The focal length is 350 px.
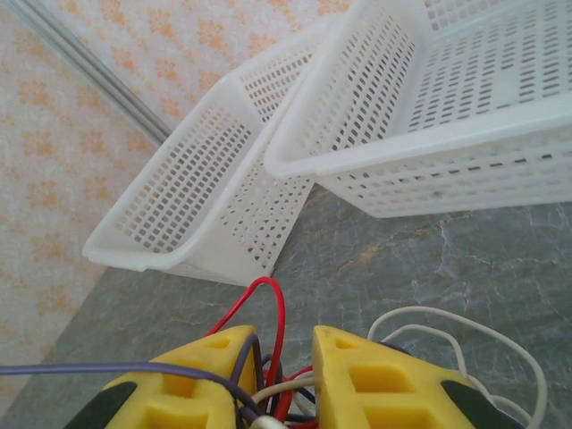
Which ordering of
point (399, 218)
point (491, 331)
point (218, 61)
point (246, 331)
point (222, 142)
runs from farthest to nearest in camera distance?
point (218, 61), point (222, 142), point (399, 218), point (491, 331), point (246, 331)

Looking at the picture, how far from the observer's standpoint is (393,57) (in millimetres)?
365

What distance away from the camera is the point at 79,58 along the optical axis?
2.243ft

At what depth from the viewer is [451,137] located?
0.15 metres

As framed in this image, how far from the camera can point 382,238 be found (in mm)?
282

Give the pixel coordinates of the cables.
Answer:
(281, 311)

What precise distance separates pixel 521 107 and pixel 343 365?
0.431 feet

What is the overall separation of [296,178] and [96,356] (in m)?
0.34

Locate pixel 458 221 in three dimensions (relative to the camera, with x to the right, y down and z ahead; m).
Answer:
(0.122, 0.007, 0.250)

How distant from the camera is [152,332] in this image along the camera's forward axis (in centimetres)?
39.2

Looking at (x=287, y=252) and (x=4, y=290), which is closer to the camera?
(x=287, y=252)

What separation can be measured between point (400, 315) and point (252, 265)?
0.13 m

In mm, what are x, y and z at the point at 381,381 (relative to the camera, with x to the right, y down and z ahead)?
(19, 35, 71)

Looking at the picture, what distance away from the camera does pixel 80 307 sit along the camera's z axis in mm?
556

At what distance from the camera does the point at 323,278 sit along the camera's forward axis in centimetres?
29.2

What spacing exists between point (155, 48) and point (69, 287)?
1.534 feet

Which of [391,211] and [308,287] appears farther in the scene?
[308,287]

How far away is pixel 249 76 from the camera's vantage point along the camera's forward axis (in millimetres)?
532

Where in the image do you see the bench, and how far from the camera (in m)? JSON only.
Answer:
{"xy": [384, 250], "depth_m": 0.272}
